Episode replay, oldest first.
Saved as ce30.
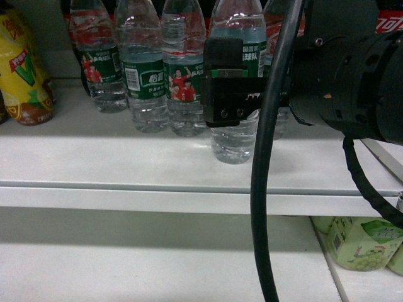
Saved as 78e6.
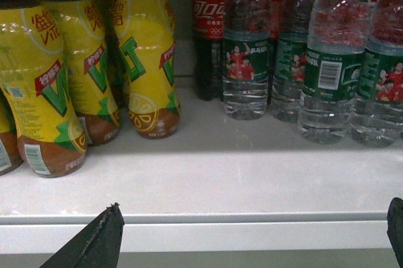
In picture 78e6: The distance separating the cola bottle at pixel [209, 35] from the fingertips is 16.1 inches.
